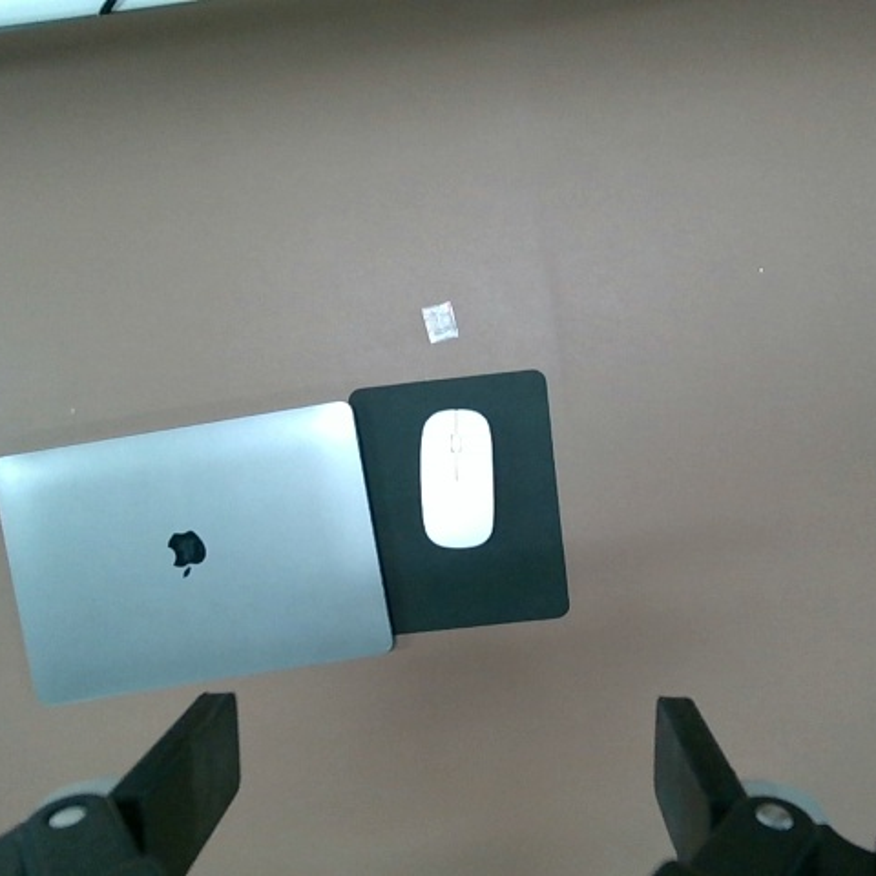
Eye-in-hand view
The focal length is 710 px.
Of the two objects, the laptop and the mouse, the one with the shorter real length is the mouse.
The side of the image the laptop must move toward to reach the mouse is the right.
